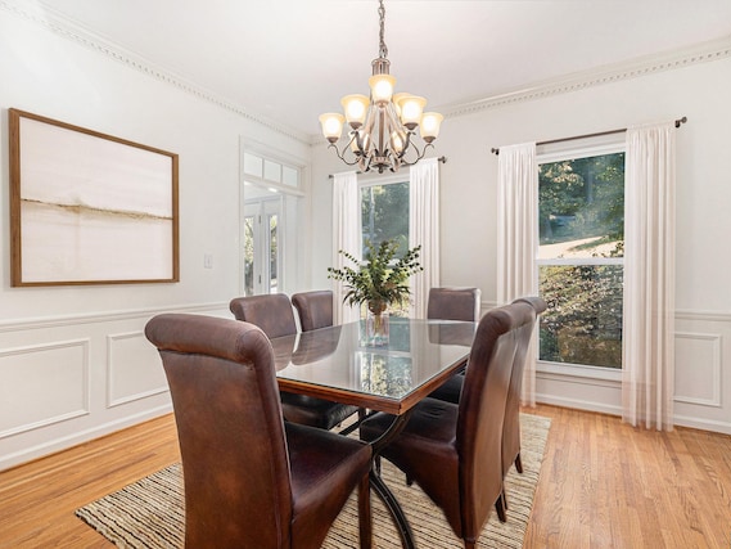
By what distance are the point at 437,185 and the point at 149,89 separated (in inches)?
103

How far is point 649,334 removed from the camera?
2951 millimetres

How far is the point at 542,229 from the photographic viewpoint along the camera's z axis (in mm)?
3540

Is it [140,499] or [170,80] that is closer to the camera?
[140,499]

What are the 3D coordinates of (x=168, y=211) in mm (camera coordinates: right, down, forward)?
(-1613, -518, 3214)

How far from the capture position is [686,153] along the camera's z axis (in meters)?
2.91

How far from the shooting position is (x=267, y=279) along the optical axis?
17.7 ft

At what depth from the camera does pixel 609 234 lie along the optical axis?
3.27 m

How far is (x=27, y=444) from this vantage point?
2.42 metres

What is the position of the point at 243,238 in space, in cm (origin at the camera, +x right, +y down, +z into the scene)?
(-121, -36, 388)

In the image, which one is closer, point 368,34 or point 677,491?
point 677,491

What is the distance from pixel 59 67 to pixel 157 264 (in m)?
1.43

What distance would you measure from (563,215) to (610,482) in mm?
2162

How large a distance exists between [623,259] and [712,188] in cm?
75

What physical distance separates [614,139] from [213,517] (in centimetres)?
369

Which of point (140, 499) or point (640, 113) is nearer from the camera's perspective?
point (140, 499)

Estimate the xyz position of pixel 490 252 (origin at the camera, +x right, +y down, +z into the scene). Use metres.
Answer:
(1.18, -0.21, 3.68)

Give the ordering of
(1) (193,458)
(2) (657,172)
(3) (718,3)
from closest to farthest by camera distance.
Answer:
(1) (193,458)
(3) (718,3)
(2) (657,172)

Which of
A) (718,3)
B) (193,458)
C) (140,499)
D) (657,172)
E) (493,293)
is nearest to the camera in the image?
(193,458)

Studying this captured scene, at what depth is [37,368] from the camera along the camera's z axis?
247 centimetres

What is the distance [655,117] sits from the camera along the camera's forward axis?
3.01m

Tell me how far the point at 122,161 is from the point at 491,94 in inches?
124

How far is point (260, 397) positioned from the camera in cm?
107
